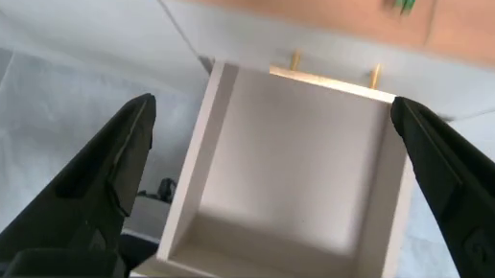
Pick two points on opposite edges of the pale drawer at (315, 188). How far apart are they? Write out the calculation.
Real span: about 36.9 cm
Edges: (183, 167), (409, 204)
Span in the image = sqrt((409 - 183)^2 + (204 - 167)^2) = 229 px
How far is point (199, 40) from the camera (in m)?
0.45
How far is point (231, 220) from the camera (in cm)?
63.3
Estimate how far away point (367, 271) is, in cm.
54.4
